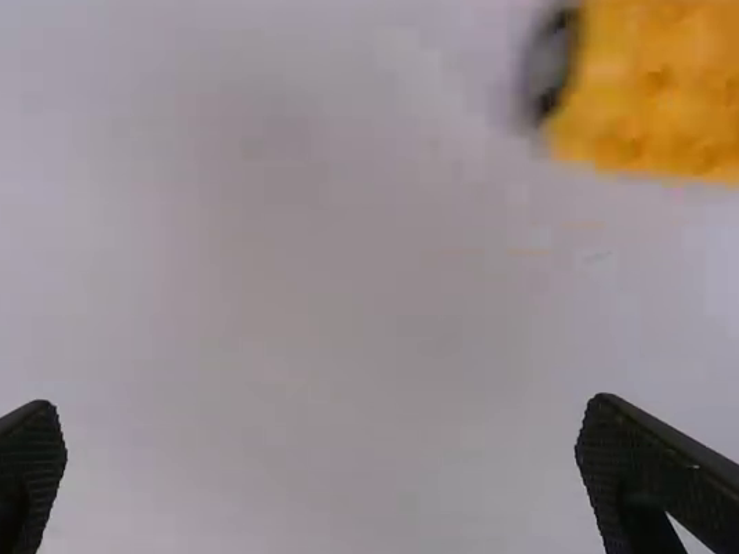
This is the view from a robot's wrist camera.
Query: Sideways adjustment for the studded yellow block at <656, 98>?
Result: 76mm right
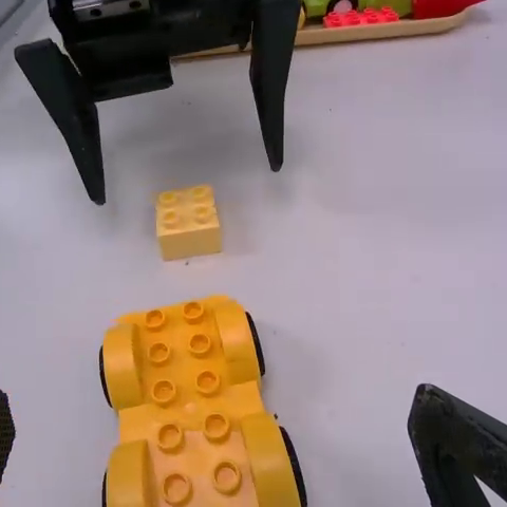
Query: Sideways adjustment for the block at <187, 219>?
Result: 11mm left
